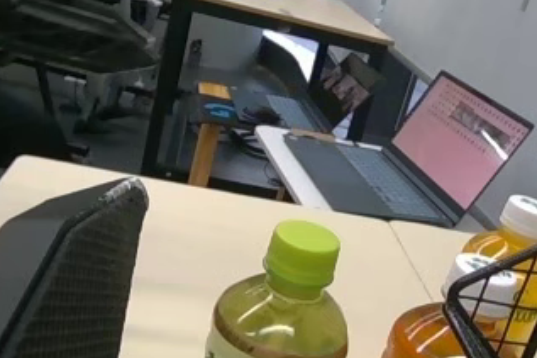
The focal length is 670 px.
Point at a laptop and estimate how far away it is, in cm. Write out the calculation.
Position in the image: (458, 138)
Edge pixels: (328, 198), (522, 118)
Apparent span = sqrt((522 - 328)^2 + (198 - 118)^2) = 210 px
Actual span: about 37.3 cm
Distance = focal length * actual span / apparent span = 670 * 37.3 / 210 = 119.0 cm
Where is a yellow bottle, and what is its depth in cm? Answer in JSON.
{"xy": [525, 218], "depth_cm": 38.8}
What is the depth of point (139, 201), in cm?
10.0
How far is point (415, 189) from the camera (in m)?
1.244
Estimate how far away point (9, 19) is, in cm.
32.2
